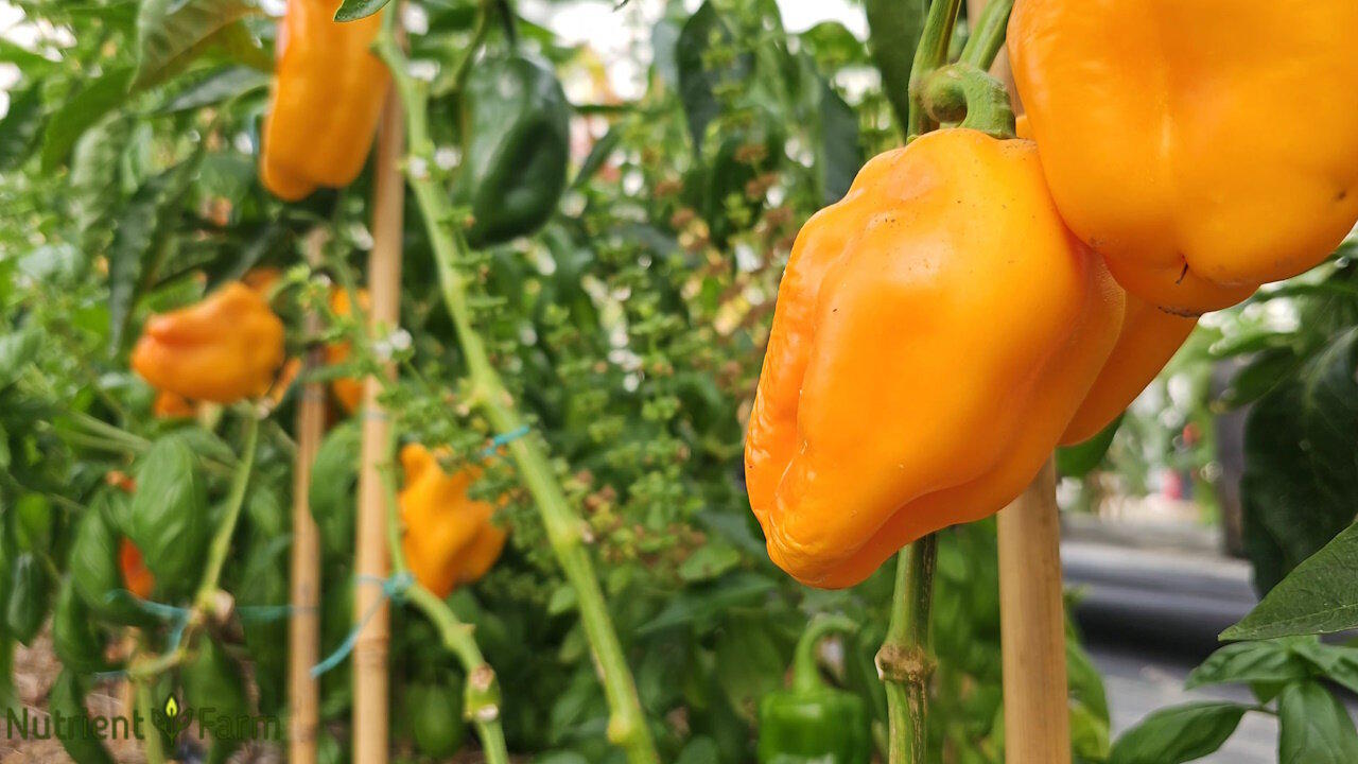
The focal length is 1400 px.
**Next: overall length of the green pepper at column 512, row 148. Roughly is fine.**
9 centimetres

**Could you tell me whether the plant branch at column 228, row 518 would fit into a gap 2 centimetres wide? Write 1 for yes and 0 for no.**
1

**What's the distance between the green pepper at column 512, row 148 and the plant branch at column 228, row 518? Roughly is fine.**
27 centimetres

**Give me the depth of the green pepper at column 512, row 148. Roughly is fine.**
65 centimetres

